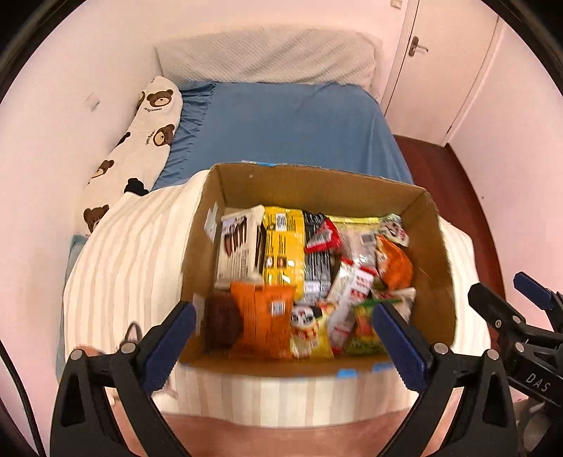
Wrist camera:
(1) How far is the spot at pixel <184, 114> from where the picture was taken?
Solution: The spot at pixel <184, 114> sits about 1.041 metres away.
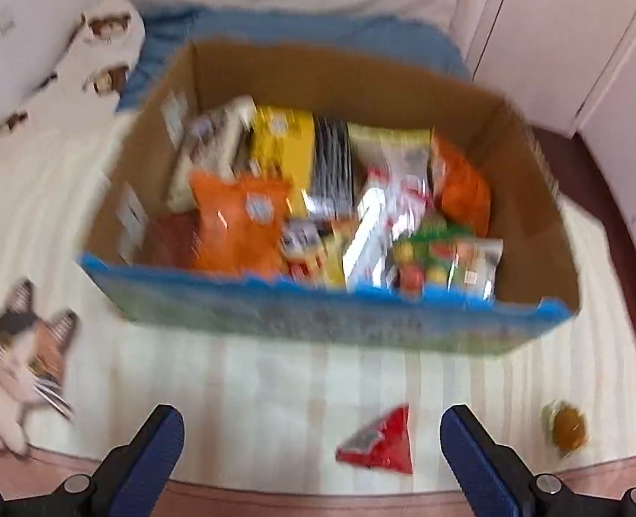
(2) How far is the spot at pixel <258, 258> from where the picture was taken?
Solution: The spot at pixel <258, 258> sits about 0.247 metres away.
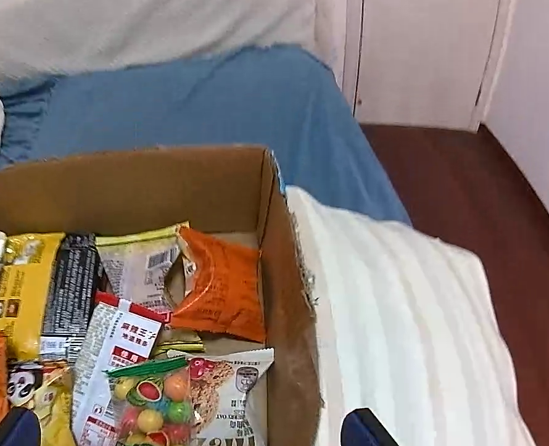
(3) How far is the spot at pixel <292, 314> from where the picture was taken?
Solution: The spot at pixel <292, 314> sits about 0.262 metres away.
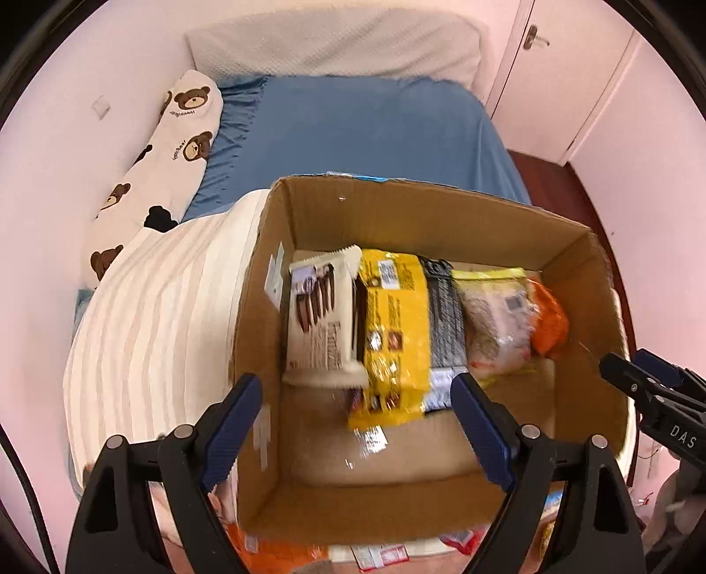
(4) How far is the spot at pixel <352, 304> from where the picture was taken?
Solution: The spot at pixel <352, 304> sits about 0.225 metres away.
